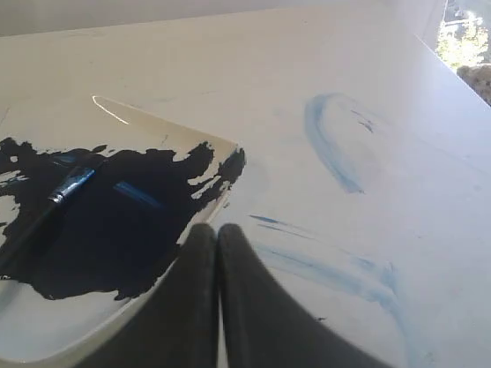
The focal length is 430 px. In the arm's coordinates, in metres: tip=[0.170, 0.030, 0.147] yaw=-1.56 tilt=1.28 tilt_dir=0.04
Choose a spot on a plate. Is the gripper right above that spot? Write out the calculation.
Plate: at (41, 341)
Spot straight below the gripper: below the image
Gap right in the image: about -0.114 m
Gap up in the image: about 0.065 m
Image right, in the arm's axes = (cos(yaw), sin(yaw)) = (cos(-1.56), sin(-1.56)) = (0.011, -1.000)
Image up, in the arm's axes = (-sin(yaw), cos(yaw)) = (1.000, 0.011)
Move = gap right * image right + gap up * image up = -0.114 * (0.011, -1.000) + 0.065 * (1.000, 0.011) = (0.064, 0.115) m
New position = tip + move = (0.170, 0.030) + (0.064, 0.115) = (0.234, 0.145) m
Length of the move = sqrt(0.064^2 + 0.115^2) = 0.132 m
Lined up (within 0.02 m)? 0.132 >= 0.02, so no
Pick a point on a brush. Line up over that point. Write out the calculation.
Brush: at (10, 244)
Spot straight below the gripper: below the image
Gap right in the image: about -0.161 m
Gap up in the image: about 0.141 m
Image right, in the arm's axes = (cos(yaw), sin(yaw)) = (cos(-1.56), sin(-1.56)) = (0.011, -1.000)
Image up, in the arm's axes = (-sin(yaw), cos(yaw)) = (1.000, 0.011)
Move = gap right * image right + gap up * image up = -0.161 * (0.011, -1.000) + 0.141 * (1.000, 0.011) = (0.139, 0.163) m
New position = tip + move = (0.170, 0.030) + (0.139, 0.163) = (0.309, 0.193) m
Length of the move = sqrt(0.139^2 + 0.163^2) = 0.214 m
Already lined up (within 0.02 m)? 0.214 >= 0.02, so no
